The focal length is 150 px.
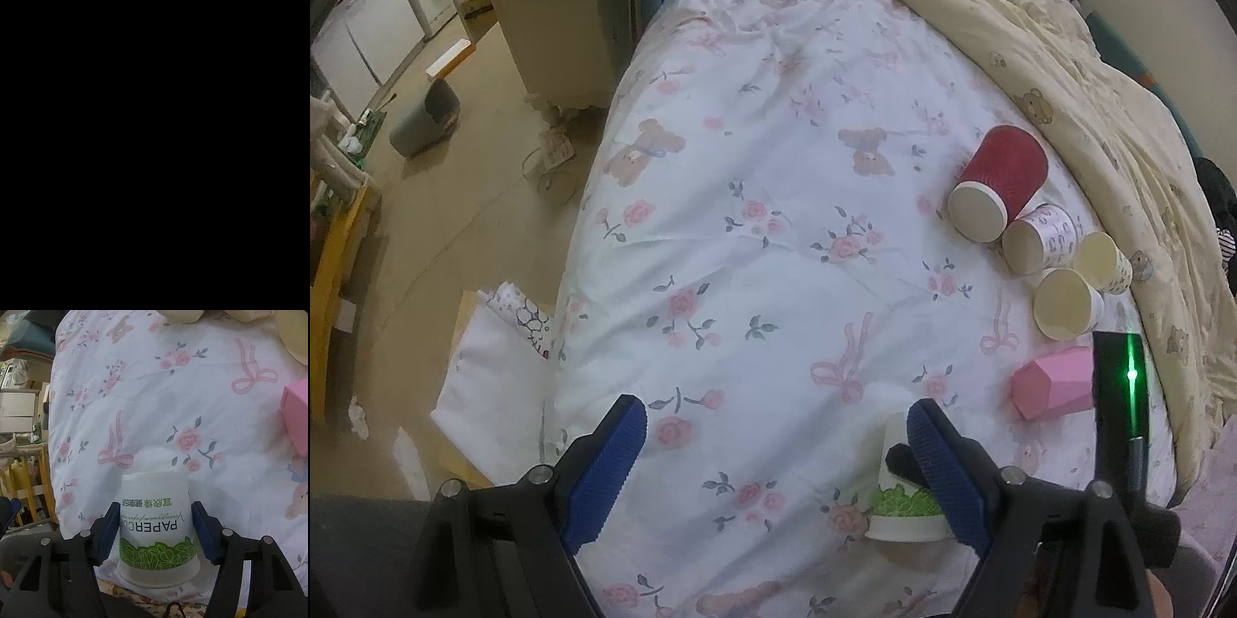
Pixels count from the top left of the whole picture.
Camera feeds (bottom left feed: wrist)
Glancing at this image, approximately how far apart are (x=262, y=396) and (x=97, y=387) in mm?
200

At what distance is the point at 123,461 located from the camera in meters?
0.157

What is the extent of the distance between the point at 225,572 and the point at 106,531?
0.071 meters

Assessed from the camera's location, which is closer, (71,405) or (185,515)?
(185,515)

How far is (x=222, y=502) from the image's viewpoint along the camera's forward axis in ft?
0.364

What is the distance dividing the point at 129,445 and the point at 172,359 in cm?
10.5

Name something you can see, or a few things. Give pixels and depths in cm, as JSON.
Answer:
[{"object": "floral bedsheet", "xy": [186, 393], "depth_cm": 12.1}, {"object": "white paper cup", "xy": [156, 528], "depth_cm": 8.7}]

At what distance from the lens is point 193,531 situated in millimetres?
100

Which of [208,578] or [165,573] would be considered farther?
[208,578]

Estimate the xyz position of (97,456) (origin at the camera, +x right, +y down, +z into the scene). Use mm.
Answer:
(-70, -10, 171)

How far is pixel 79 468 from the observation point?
186 millimetres

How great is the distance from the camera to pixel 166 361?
126mm

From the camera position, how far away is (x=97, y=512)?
0.175 m

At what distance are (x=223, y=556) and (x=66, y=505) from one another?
22.2 cm

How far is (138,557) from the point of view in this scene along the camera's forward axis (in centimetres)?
8.4

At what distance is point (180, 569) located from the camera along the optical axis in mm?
81

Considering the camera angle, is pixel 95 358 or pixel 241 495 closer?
pixel 241 495

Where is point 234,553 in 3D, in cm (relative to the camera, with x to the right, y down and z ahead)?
(4.1, 4.5, 5.5)
